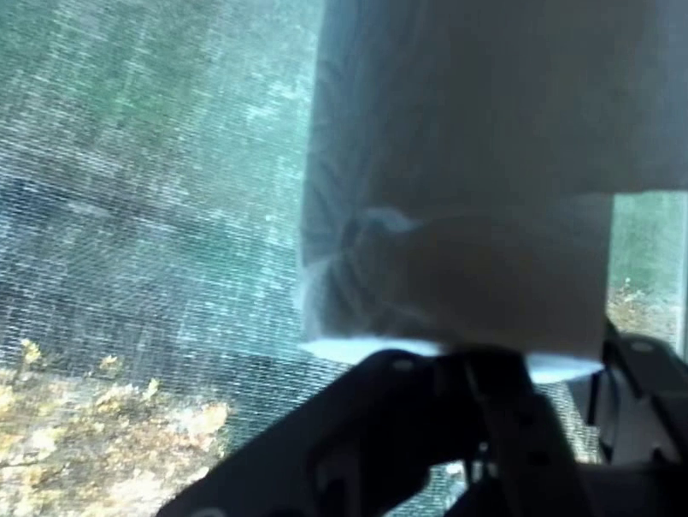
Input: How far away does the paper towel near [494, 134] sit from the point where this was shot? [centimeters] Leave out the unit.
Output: 11.1
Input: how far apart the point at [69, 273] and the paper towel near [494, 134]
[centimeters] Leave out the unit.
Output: 19.5
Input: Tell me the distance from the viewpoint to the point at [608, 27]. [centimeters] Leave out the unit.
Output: 10.9
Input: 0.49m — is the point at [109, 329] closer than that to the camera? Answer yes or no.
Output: yes
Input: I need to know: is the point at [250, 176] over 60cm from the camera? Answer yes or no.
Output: no
